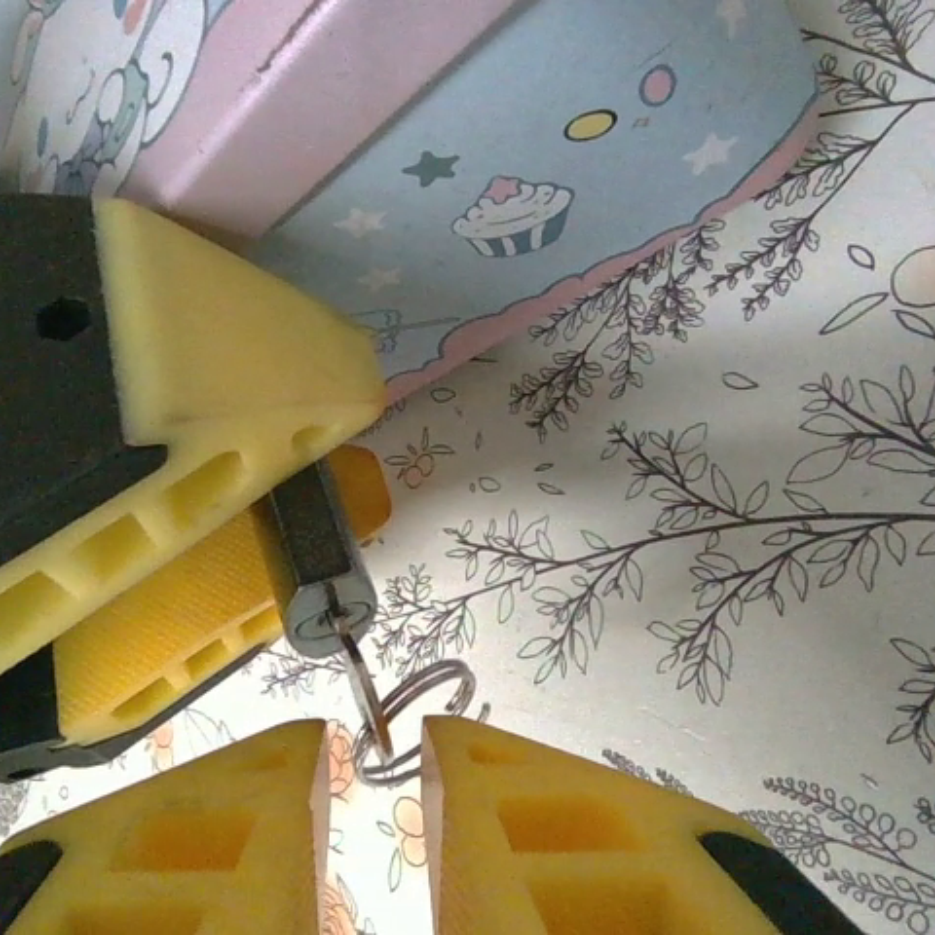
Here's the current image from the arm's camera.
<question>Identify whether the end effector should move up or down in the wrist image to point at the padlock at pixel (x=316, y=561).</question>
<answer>up</answer>
